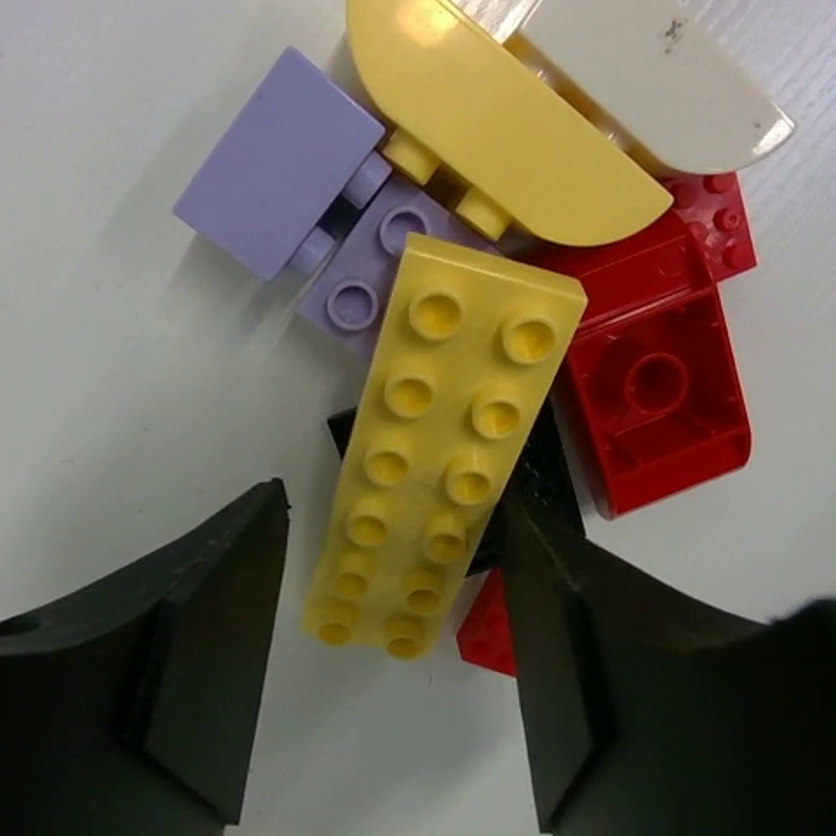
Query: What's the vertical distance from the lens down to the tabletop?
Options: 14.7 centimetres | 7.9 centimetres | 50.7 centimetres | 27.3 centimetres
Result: 14.7 centimetres
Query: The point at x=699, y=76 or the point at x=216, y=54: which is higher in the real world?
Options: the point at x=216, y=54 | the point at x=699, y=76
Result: the point at x=699, y=76
